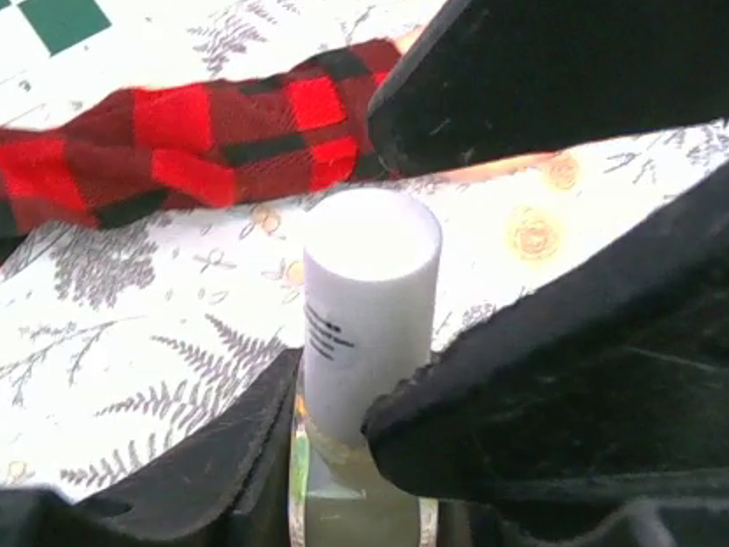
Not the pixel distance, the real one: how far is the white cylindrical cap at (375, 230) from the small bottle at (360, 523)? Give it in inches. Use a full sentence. The estimated distance from the small bottle at (360, 523) to the white cylindrical cap at (375, 230) is 1.6 inches.
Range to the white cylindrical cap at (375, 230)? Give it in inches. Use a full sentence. Relative to the camera, the white cylindrical cap at (375, 230) sits at a depth of 3.2 inches.
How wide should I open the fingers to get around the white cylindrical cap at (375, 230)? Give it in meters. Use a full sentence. The estimated width of the white cylindrical cap at (375, 230) is 0.014 meters.
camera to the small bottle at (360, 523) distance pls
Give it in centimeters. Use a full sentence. Measured from the camera, the small bottle at (360, 523) is 9.8 centimeters away.
